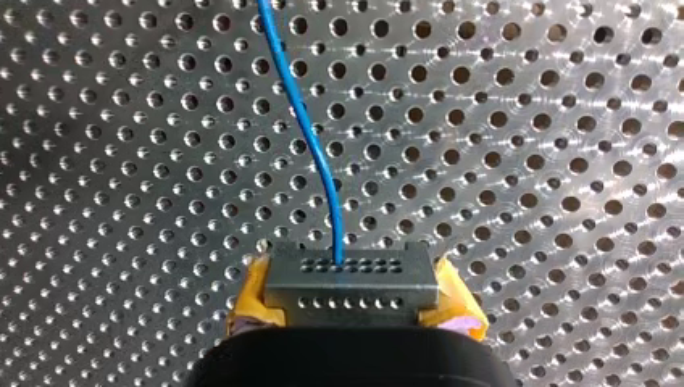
The photo places the grey connector at (352, 274) at a depth of 12.0 cm.
The distance from the camera to point (560, 60) is 22.5 cm.
The straight-line distance between point (399, 363) and the grey connector at (352, 274) is 4.5 cm.
In this photo, of point (321, 24) and point (91, 339), the one closer to the camera is point (321, 24).
The distance between the lens and point (213, 236) is 28.6 cm.
Along the camera's viewing axis, point (231, 73) is 25.3 cm out.
Point (139, 339) lies at roughly 32.0 cm from the camera.
